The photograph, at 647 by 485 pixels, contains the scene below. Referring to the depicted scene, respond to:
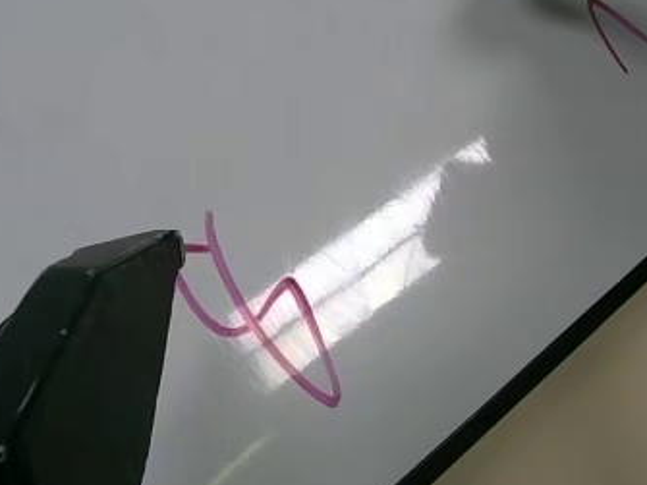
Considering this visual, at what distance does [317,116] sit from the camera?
189 millimetres

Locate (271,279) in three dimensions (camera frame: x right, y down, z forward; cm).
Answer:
(-1.1, 0.8, 17.1)

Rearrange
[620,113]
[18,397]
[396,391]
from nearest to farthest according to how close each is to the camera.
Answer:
[18,397] → [396,391] → [620,113]

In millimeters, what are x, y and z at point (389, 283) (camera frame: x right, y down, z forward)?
(15, 9, 176)

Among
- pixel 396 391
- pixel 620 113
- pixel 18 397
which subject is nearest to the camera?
pixel 18 397

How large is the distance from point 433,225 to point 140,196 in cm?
6.9

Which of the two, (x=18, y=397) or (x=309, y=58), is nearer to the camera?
(x=18, y=397)

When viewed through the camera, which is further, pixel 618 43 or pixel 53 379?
pixel 618 43

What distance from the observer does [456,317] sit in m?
0.176

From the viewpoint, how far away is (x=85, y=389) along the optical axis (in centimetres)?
7.3

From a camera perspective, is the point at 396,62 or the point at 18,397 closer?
the point at 18,397

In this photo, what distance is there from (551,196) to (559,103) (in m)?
0.031

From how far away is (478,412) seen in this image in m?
0.167

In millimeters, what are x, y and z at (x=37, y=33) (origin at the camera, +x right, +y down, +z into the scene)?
(-67, -49, 180)

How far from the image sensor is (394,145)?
191mm

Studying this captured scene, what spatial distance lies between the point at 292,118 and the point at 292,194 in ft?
0.068

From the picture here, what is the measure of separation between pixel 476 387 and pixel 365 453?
2.9cm

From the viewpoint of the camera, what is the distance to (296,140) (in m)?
0.186

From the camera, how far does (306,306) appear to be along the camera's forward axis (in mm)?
170

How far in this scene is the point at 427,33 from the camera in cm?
20.8

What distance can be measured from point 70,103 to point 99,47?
17 mm

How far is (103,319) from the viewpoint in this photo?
7.7 cm

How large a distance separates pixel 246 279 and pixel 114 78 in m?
0.058
